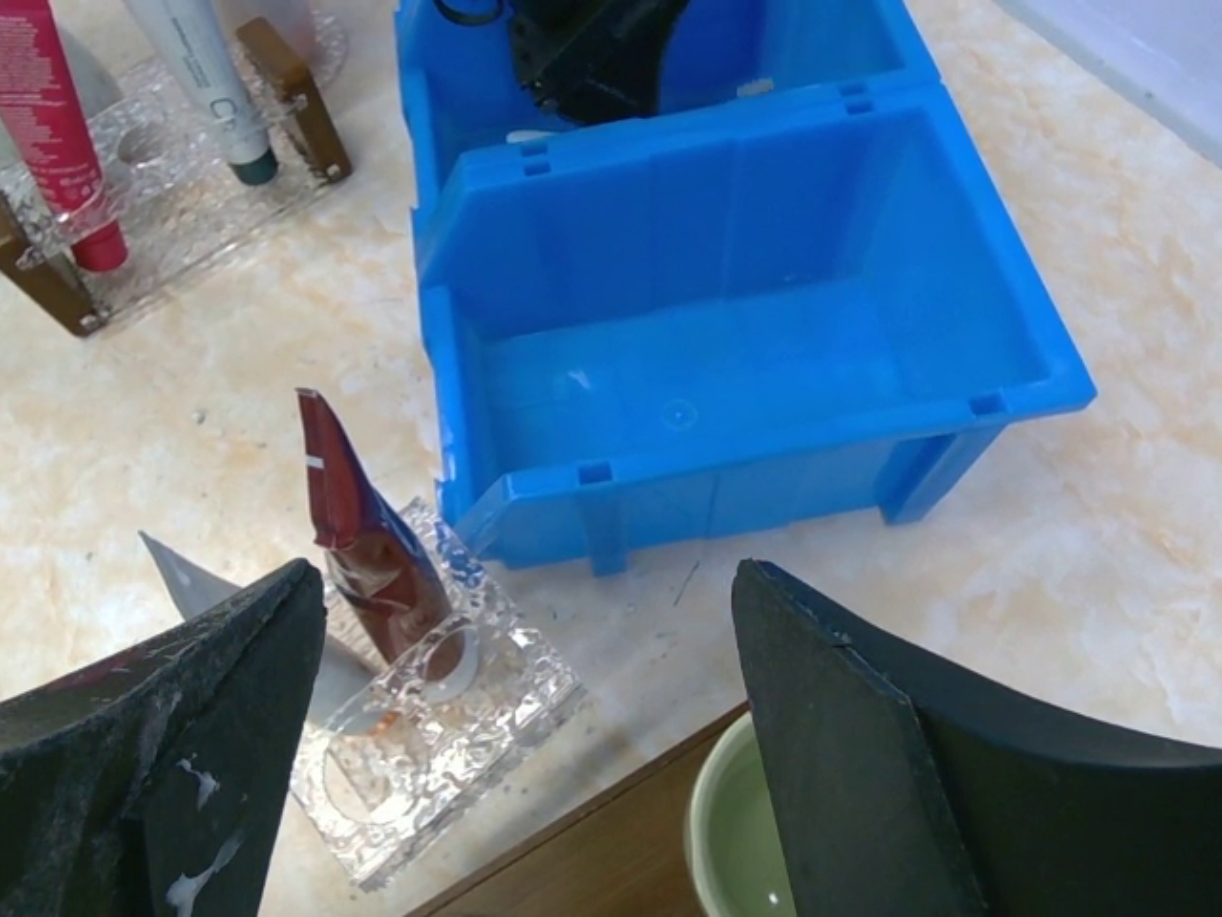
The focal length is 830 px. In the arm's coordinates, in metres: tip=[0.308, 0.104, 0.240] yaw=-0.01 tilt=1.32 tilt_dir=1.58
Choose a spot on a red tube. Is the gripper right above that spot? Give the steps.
Red tube: at (16, 62)
Where the gripper would land: (585, 745)
Offset right in the picture ≈ -0.250 m
Offset up in the picture ≈ 0.283 m
Picture right, in the arm's axes = (cos(yaw), sin(yaw)) = (cos(-0.01), sin(-0.01)) = (1.000, -0.010)
Picture up, in the arm's axes = (-sin(yaw), cos(yaw)) = (0.010, 1.000)
Move = offset right × picture right + offset up × picture up = -0.250 × (1.000, -0.010) + 0.283 × (0.010, 1.000) = (-0.247, 0.285) m
Target = tip + move = (0.308, 0.104) + (-0.247, 0.285) = (0.061, 0.389) m
Length of the move = √((-0.247)² + 0.285²) = 0.377 m
Lined up (within 0.02 m)? 0.377 ≥ 0.02, so no
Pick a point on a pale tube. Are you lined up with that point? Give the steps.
Pale tube: at (191, 58)
Where the gripper would land: (585, 745)
Offset right in the picture ≈ -0.188 m
Offset up in the picture ≈ 0.317 m
Picture right, in the arm's axes = (cos(yaw), sin(yaw)) = (cos(-0.01), sin(-0.01)) = (1.000, -0.010)
Picture up, in the arm's axes = (-sin(yaw), cos(yaw)) = (0.010, 1.000)
Move = offset right × picture right + offset up × picture up = -0.188 × (1.000, -0.010) + 0.317 × (0.010, 1.000) = (-0.185, 0.319) m
Target = tip + move = (0.308, 0.104) + (-0.185, 0.319) = (0.123, 0.423) m
Length of the move = √((-0.185)² + 0.319²) = 0.369 m
Lined up (within 0.02 m)? 0.369 ≥ 0.02, so no
